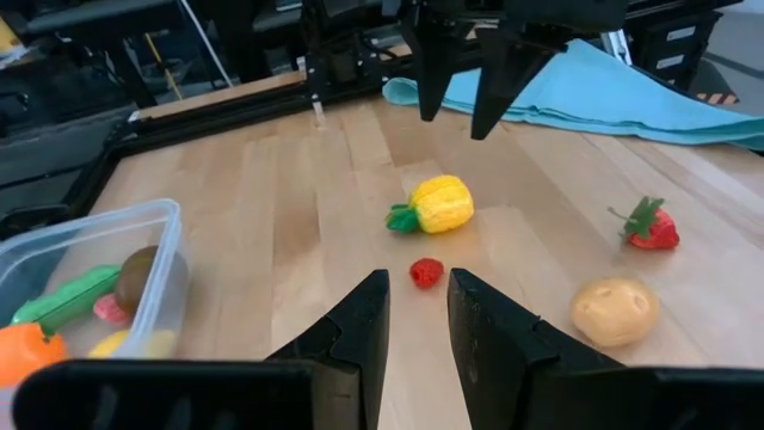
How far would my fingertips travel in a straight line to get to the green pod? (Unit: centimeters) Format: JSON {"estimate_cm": 36.4}
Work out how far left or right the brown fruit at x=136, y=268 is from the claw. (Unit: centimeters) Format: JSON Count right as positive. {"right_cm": -21.2}
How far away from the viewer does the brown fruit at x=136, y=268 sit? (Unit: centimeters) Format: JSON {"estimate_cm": 31.1}
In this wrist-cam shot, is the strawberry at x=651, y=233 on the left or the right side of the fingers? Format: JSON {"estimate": "right"}
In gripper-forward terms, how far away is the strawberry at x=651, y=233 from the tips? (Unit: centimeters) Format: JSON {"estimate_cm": 16.9}
